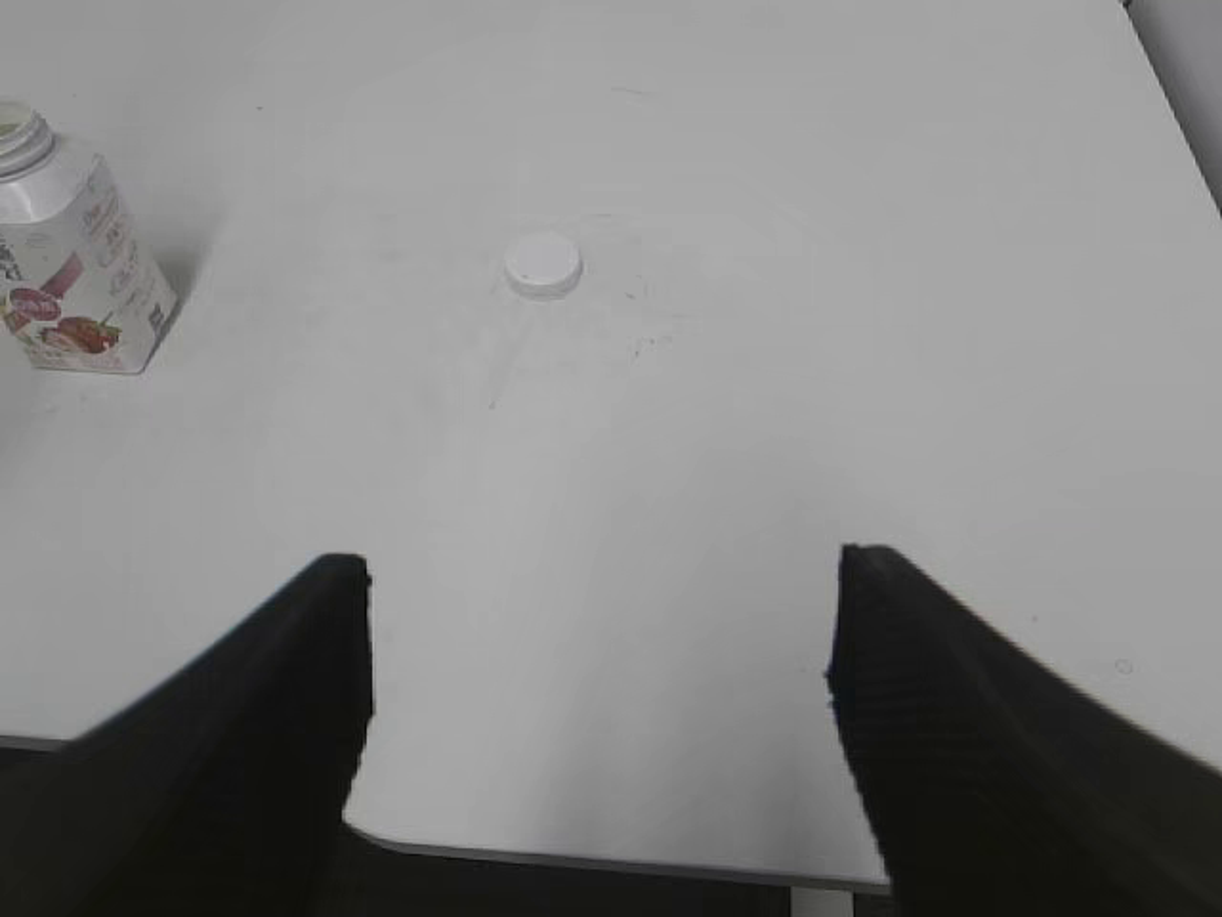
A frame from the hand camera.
The estimated width of the white cap at pixel (545, 258) is 39 mm.
